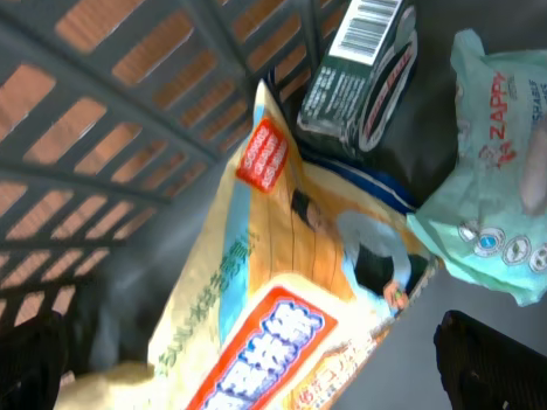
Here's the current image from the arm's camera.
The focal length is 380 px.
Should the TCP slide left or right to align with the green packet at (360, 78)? Right.
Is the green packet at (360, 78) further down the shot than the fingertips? No.
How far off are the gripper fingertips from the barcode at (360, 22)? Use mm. 127 mm.
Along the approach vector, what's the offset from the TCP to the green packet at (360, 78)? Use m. 0.090 m.
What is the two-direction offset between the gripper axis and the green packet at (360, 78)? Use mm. 46 mm to the right; 49 mm up.
